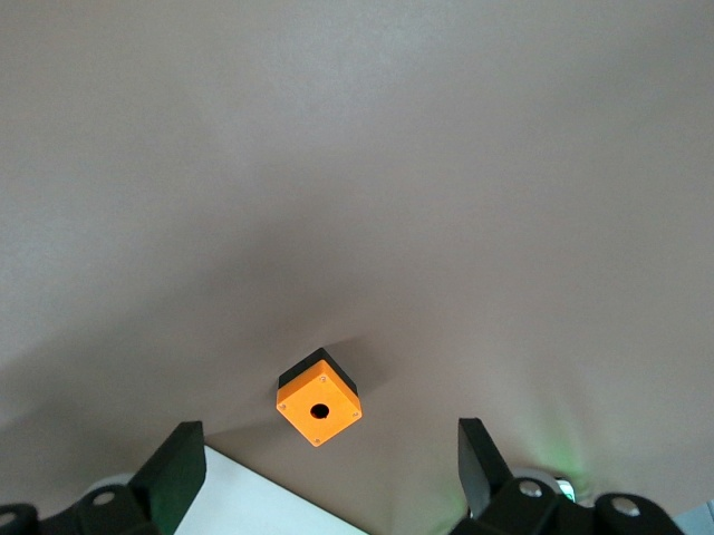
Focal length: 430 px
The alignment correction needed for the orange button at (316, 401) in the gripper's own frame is 37 mm left and 135 mm down.
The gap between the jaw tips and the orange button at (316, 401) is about 358 mm.
